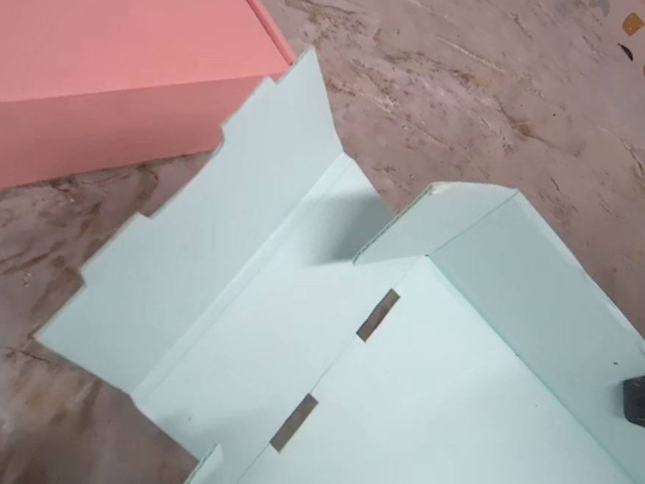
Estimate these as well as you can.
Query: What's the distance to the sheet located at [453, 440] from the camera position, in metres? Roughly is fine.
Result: 0.17
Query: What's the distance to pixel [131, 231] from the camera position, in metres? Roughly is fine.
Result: 0.12
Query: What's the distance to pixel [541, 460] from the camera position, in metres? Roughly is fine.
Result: 0.18
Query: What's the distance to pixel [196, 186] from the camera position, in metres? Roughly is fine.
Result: 0.13
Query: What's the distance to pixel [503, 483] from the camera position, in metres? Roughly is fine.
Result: 0.18
